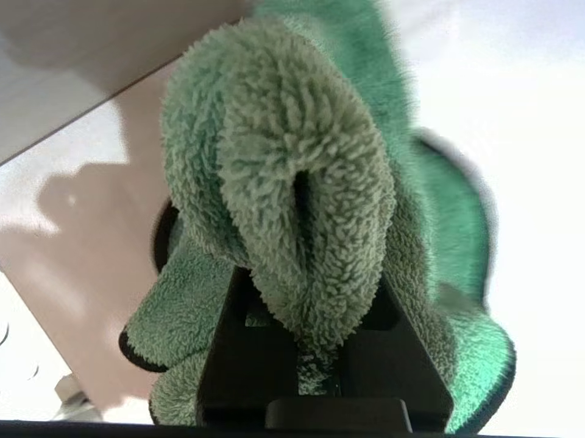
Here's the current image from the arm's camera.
The distance between the lens and the spot at [411, 49] is 17.6 cm.
The camera sees the spot at [467, 33] at a depth of 17.6 cm.
In camera coordinates, the spot at [528, 279] has a depth of 19.6 cm.
The camera sees the spot at [12, 179] at a depth of 16.9 cm.
The distance between the lens and the spot at [541, 152] is 18.7 cm.
In camera coordinates, the spot at [414, 49] has a depth of 17.6 cm.
In camera coordinates, the spot at [56, 315] has a depth of 17.9 cm.
